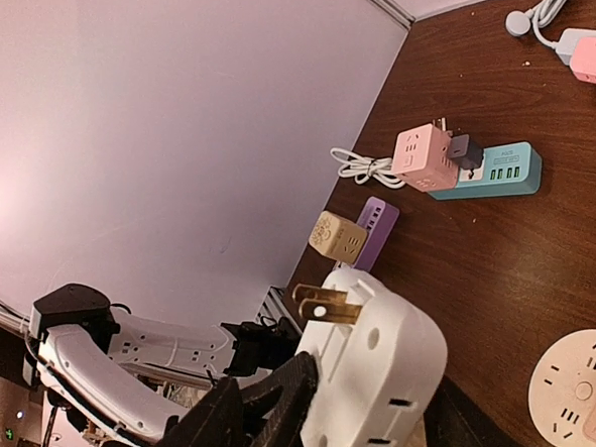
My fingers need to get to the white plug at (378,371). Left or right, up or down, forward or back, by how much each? right 1.0 cm; up 2.5 cm; back 1.1 cm
